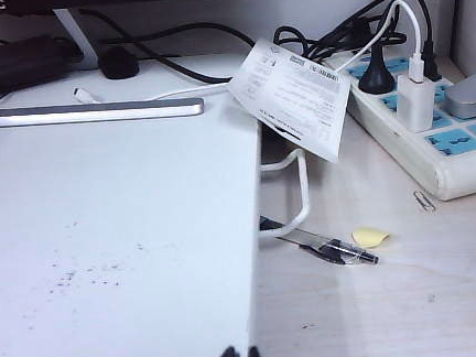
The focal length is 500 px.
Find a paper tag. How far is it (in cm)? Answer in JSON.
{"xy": [289, 90], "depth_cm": 46.7}
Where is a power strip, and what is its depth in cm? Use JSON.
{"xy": [463, 157], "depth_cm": 39.3}
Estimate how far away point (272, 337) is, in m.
0.300
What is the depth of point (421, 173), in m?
0.410
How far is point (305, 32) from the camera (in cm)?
64.5
